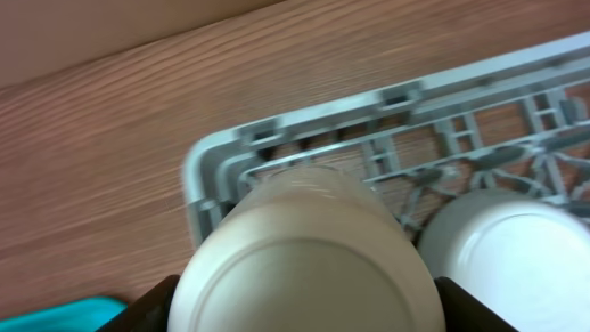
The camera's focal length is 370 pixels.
Does the surface at [326, 197] fall at a range of less than 10 centimeters from the camera? (yes/no)
Answer:
yes
Is it the small white bowl at [515, 277] or the dishwasher rack at [219, 163] that's closer to the camera?
Answer:
the small white bowl
What's the depth to the surface at [355, 67]?
Answer:
34.5 centimeters
the surface at [246, 273] further than 12 centimeters from cam
(yes/no)
Answer:
no
